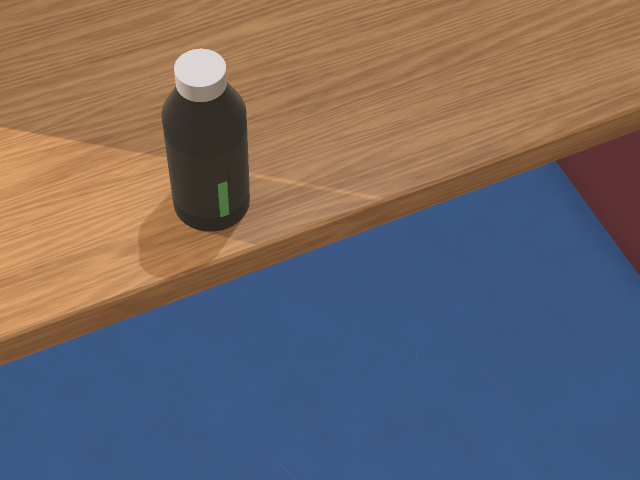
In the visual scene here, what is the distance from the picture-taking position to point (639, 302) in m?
1.538

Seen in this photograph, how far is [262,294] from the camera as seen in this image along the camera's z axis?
1529 millimetres

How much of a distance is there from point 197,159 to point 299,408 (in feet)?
2.600

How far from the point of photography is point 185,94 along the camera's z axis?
660 millimetres

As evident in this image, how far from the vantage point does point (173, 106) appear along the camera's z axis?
675 millimetres

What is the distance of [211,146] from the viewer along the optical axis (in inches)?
26.75

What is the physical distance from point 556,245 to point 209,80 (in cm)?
101.7

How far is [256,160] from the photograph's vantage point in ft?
2.580

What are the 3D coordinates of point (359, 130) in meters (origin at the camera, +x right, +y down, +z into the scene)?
(0.028, -0.077, 0.804)

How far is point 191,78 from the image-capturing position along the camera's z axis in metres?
0.655

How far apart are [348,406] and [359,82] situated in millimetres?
690

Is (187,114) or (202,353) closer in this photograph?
(187,114)

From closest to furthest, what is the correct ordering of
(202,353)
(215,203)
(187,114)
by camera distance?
(187,114) → (215,203) → (202,353)

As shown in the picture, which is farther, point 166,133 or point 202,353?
point 202,353

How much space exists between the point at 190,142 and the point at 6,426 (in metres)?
0.848

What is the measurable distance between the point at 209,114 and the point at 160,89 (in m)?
0.164

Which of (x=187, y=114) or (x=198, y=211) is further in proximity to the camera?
(x=198, y=211)

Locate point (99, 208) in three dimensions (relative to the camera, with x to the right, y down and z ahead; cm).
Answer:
(-14.7, -2.1, 76.0)

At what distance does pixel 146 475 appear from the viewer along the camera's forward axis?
54.32 inches

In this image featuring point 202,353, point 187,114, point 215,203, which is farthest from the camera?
point 202,353

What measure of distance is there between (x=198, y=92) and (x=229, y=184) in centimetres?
8.0

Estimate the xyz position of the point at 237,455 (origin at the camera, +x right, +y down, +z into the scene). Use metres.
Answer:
(-0.101, 0.264, 1.398)

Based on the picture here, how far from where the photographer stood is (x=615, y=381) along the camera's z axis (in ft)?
4.820
